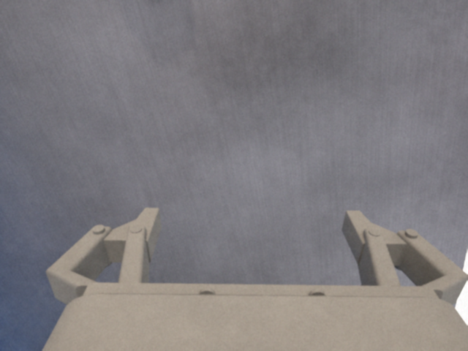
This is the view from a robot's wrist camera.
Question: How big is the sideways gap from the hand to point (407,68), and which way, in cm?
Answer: Laterally, point (407,68) lies away from the gripper tips by 9.9 centimeters to the right.

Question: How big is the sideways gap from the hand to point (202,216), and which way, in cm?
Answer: Laterally, point (202,216) lies away from the gripper tips by 3.3 centimeters to the left.

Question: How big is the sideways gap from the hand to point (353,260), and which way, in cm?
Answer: Laterally, point (353,260) lies away from the gripper tips by 9.4 centimeters to the right.

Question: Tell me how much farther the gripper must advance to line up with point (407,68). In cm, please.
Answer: To be level with point (407,68), the gripper must still advance 8.5 centimeters.

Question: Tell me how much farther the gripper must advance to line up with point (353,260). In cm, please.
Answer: Counting only the direction the gripper points, point (353,260) is ahead of the jaw tips by 8.4 centimeters.

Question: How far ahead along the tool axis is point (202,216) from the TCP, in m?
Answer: Projected onto the approach axis, the distance from the fingertips to point (202,216) comes to 0.087 meters.

